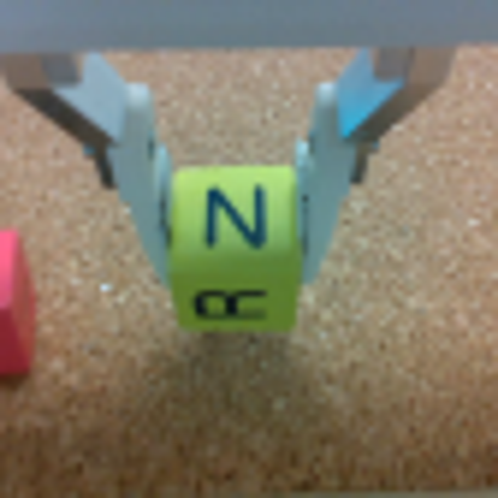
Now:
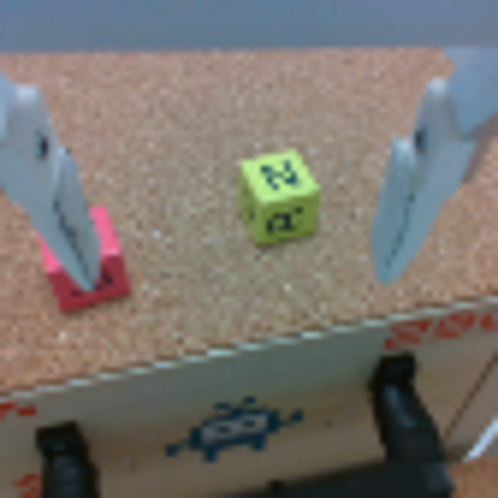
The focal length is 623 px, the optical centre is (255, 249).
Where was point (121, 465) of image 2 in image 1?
out of view
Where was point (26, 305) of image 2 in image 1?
out of view
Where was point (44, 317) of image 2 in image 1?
out of view
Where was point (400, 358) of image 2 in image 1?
out of view
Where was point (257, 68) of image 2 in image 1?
[308, 90]
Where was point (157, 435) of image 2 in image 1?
out of view
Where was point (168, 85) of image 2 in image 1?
[186, 96]
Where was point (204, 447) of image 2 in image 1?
out of view
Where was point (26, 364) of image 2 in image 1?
out of view
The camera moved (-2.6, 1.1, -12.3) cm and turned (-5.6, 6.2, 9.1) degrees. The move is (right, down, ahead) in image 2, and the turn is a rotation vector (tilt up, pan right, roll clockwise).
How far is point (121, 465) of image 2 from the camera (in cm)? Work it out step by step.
Same point in image 1: out of view, so can't triangulate
Depth by eye: about 39.3 cm
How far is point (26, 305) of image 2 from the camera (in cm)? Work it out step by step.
Same point in image 1: out of view, so can't triangulate
Depth by eye: about 32.3 cm
